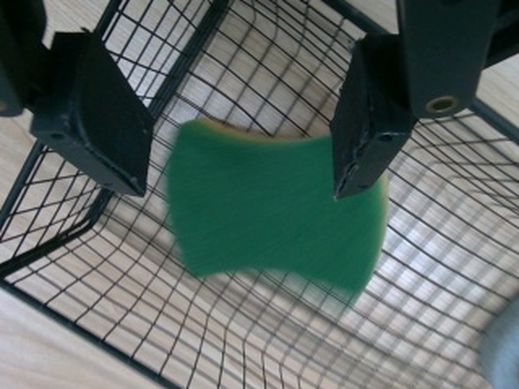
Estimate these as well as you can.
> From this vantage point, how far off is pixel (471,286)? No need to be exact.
about 198 mm
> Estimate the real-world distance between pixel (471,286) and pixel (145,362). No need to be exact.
about 201 mm
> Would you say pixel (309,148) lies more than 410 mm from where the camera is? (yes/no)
no
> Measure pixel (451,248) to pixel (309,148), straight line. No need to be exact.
about 101 mm
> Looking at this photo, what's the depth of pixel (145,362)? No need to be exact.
about 220 mm
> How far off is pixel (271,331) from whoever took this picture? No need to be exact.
about 210 mm
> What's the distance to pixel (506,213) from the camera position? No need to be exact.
about 189 mm
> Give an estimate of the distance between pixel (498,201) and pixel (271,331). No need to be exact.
about 148 mm
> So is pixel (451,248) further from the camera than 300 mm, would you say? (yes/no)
no
